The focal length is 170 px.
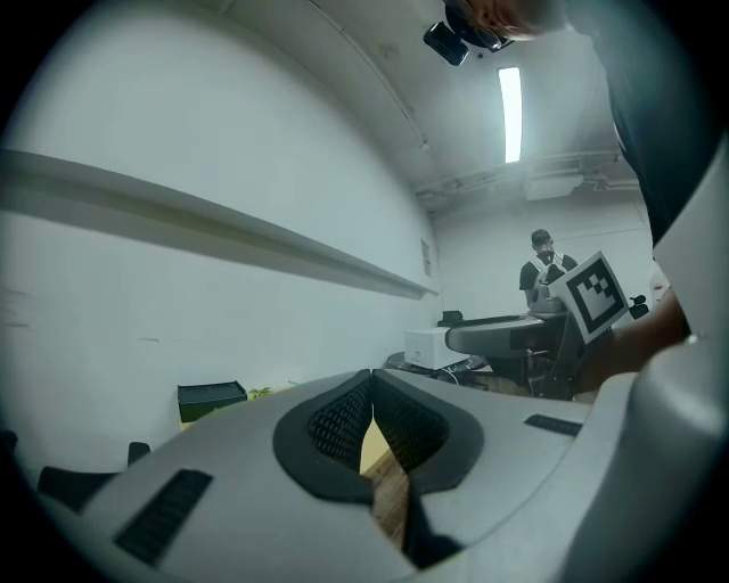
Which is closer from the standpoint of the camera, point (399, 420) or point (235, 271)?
point (399, 420)

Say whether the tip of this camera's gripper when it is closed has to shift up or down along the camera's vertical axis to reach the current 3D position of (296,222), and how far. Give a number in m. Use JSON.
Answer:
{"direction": "up", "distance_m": 0.370}

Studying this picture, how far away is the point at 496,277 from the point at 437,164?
6.621ft

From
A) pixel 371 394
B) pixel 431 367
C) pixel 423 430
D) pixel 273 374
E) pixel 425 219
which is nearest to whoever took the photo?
pixel 423 430

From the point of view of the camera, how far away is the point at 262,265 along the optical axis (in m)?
0.746

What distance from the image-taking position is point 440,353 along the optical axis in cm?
105.5

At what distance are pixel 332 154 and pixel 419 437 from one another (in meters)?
1.381

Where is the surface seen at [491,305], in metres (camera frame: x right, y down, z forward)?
(2.105, 0.269, 2.533)

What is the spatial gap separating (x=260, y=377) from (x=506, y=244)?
3572mm

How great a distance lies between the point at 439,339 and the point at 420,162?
2217 mm

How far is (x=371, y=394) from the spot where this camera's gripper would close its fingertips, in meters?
0.018

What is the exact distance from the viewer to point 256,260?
72.6 centimetres

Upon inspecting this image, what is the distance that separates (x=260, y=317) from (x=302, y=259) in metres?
0.401

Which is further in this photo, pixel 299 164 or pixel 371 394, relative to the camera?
pixel 299 164

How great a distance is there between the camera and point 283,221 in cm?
68.5

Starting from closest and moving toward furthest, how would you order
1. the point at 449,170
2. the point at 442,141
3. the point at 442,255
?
the point at 442,141 → the point at 449,170 → the point at 442,255

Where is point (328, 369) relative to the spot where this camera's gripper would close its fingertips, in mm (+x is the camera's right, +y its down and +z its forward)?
(-245, 442, 888)

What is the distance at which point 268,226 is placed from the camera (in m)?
0.658

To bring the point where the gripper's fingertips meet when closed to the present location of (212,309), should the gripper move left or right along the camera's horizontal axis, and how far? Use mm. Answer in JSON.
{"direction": "left", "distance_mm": 620}

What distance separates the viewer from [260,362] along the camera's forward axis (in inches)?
26.60

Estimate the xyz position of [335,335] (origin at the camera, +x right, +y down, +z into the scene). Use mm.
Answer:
(-203, 295, 1081)

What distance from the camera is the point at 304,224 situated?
78.3 centimetres

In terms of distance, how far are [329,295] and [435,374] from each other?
0.902m

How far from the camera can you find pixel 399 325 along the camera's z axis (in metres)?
1.830

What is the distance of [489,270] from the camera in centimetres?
259.0

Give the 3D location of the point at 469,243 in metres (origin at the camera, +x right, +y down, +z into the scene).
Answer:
(1.864, -0.849, 2.790)

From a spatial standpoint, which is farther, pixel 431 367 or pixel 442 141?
pixel 442 141
